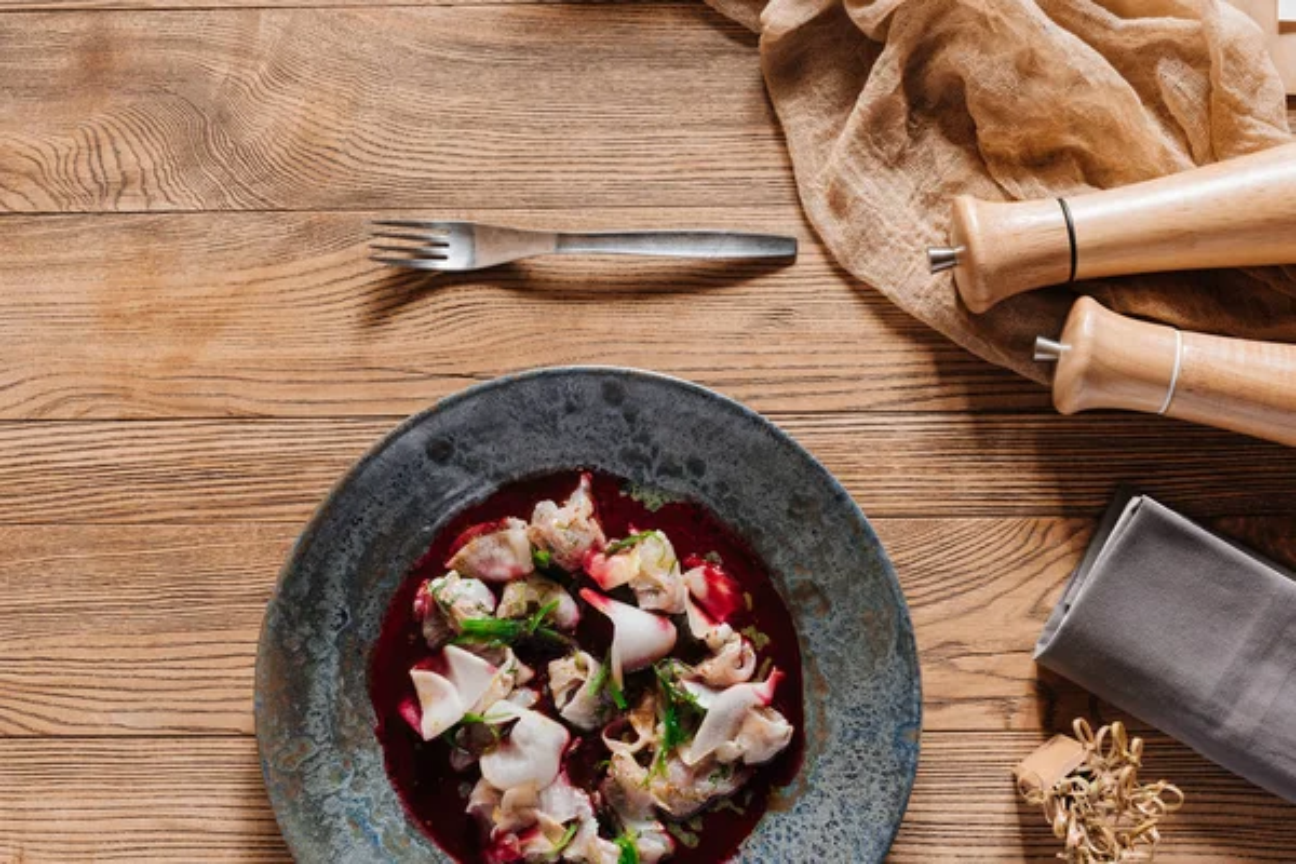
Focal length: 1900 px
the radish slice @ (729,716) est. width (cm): 2.8
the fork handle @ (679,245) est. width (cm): 1.1
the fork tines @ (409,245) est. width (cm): 2.1
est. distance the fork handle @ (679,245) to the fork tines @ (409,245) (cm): 12.8
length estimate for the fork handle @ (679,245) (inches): 4.4
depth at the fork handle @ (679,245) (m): 0.884
